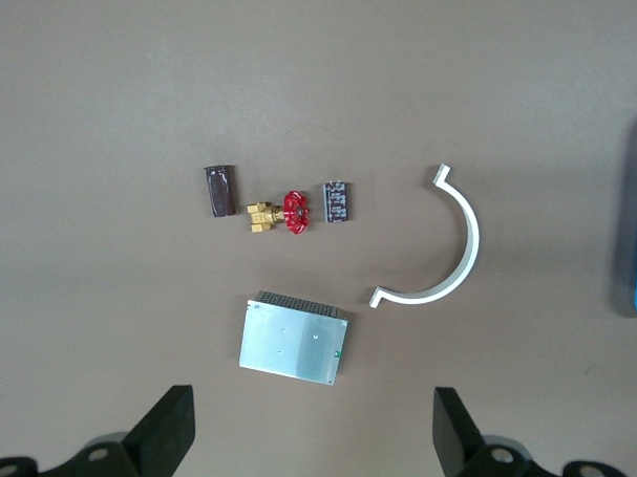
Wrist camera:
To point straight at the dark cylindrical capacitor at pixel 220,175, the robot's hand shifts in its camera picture up.
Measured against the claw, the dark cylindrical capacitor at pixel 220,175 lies left.
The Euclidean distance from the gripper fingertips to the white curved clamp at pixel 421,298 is 37cm.
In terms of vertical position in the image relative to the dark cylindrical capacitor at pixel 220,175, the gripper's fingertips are further down.
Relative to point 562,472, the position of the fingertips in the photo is higher.
